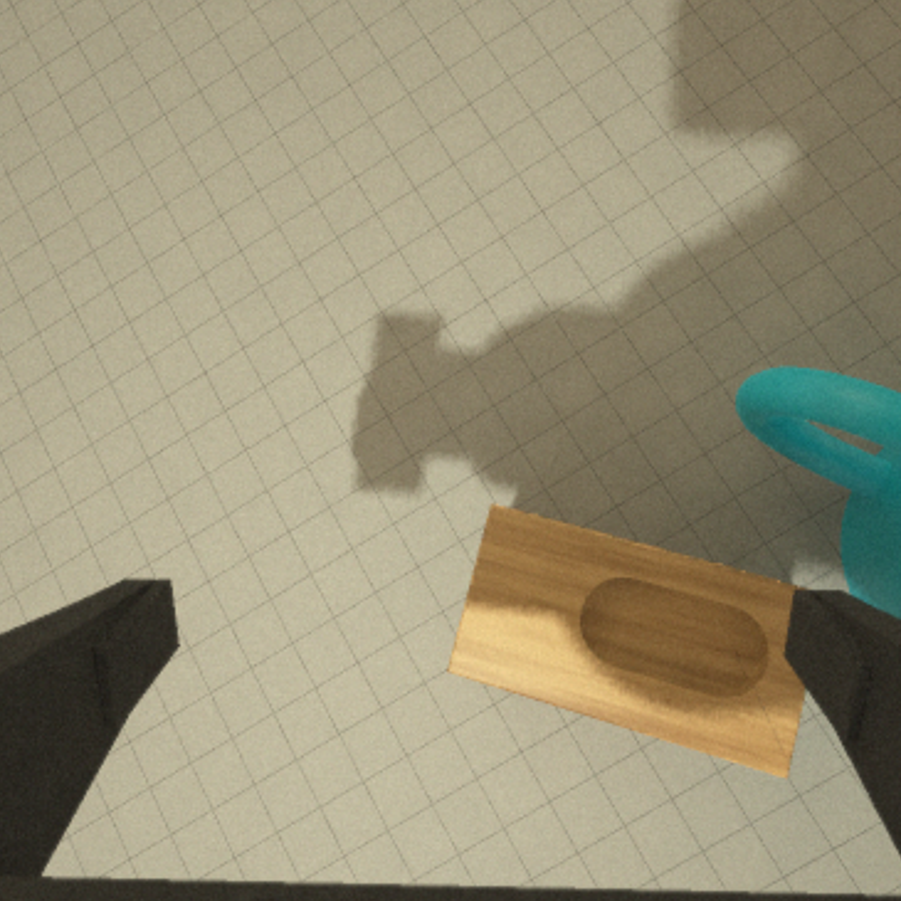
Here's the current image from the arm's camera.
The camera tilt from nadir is 11 degrees.
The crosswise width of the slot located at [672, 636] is 1.8 centimetres.
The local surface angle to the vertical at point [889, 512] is 3 degrees.
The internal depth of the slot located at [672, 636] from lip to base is 0.6 centimetres.
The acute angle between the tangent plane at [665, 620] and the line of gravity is 90 degrees.
